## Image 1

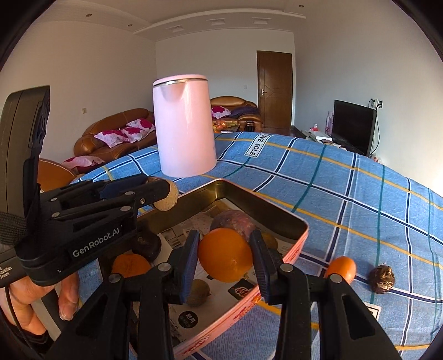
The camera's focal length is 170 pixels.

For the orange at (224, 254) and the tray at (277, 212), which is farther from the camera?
The tray.
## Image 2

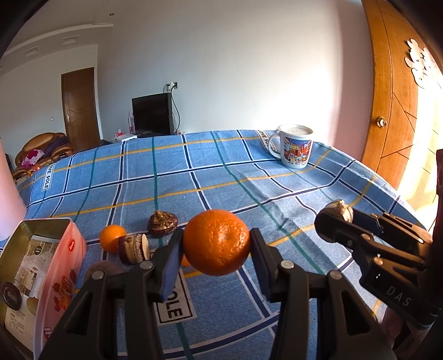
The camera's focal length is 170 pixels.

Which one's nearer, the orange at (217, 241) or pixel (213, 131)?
The orange at (217, 241).
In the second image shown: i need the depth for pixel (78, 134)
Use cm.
~288.1 cm.
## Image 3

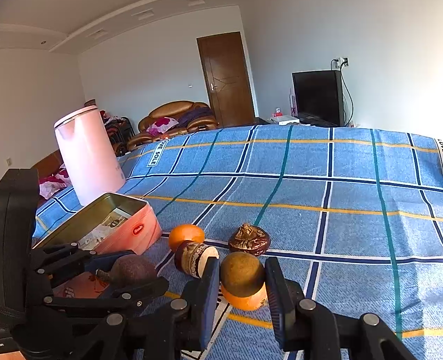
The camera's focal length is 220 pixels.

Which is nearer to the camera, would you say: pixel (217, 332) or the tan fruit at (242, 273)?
The tan fruit at (242, 273).
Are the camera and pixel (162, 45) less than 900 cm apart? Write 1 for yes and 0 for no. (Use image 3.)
1
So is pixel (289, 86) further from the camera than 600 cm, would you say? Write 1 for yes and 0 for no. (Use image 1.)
0
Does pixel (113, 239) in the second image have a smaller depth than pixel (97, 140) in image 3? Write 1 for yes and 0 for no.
1
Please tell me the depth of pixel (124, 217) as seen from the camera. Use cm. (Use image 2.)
~23.2 cm.
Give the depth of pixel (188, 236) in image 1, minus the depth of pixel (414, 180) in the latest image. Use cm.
-12.8 cm.
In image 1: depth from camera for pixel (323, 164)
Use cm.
~31.2 cm.
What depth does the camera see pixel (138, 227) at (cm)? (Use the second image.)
~21.9 cm.
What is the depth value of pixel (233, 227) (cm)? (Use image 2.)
~10.5 cm.
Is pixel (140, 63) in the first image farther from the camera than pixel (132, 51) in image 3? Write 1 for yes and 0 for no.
0
